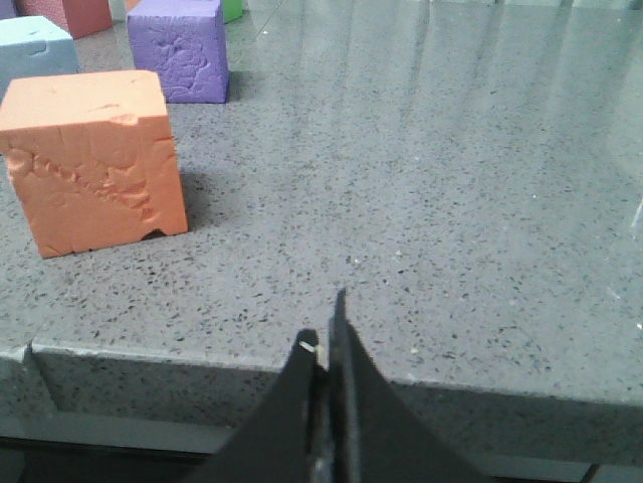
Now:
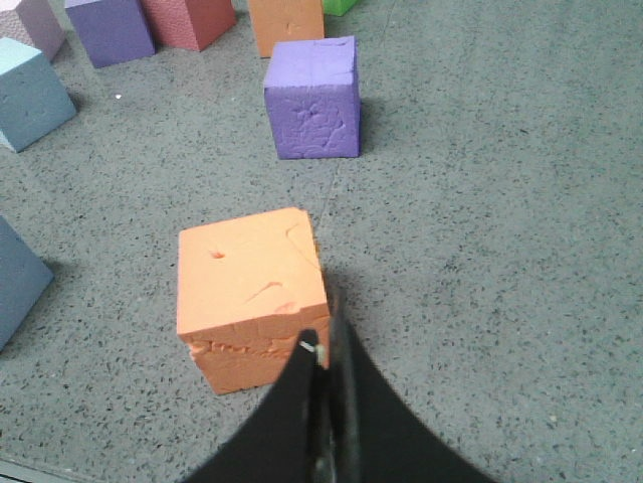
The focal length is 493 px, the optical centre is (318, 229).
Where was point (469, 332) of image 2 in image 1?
[323, 205]
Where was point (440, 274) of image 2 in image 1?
[298, 171]
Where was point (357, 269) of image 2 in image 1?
[215, 169]
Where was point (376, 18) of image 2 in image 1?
[249, 29]
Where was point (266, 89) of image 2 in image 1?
[129, 16]
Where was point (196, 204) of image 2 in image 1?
hidden
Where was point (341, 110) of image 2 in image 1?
[204, 46]
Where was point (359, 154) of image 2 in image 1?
[225, 101]
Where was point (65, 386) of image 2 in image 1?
out of view
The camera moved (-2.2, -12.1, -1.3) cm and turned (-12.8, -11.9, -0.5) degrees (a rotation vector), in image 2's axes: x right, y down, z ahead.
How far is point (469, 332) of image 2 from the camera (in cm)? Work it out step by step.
Same point in image 1: (323, 205)
Lens distortion: small
Corrected for the turn = (323, 205) rotated by (12.8, 11.9, 0.5) degrees = (430, 90)
Shift in y = 90 - 332 = -242 px
Pixels from centre = 90 - 229 = -139 px
Depth = (focal length * move down - pixels from centre * move ahead) / shift = (493 * (-12.1) - (-139) * (-1.3)) / (-242) = (-5965.3 - 180.7) / (-242) = -6146 / (-242) = 25.4 cm
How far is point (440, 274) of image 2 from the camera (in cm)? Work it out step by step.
Same point in image 1: (298, 171)
Lens distortion: small
Corrected for the turn = (298, 171) rotated by (12.8, 11.9, 0.5) degrees = (404, 53)
Shift in y = 53 - 274 = -221 px
Pixels from centre = 53 - 229 = -176 px
Depth = (focal length * move down - pixels from centre * move ahead) / shift = (493 * (-12.1) - (-176) * (-1.3)) / (-221) = (-5965.3 - 228.8) / (-221) = -6194.1 / (-221) = 28.0 cm
